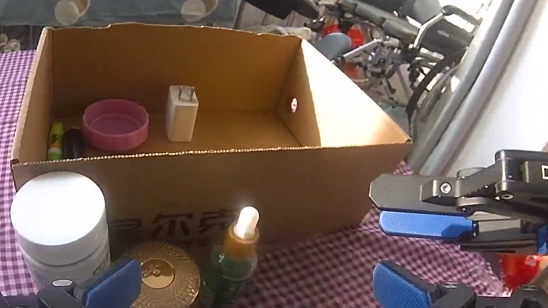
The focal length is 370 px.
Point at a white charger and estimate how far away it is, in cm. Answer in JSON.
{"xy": [183, 114], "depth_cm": 34.2}
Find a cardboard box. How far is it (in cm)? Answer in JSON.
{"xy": [207, 192], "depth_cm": 23.0}
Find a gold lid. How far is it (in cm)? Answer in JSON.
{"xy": [161, 284], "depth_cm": 21.2}
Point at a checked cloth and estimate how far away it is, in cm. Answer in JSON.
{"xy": [304, 293], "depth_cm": 28.3}
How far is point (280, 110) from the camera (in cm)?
44.8
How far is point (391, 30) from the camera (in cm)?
115.1
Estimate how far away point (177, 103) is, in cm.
33.7
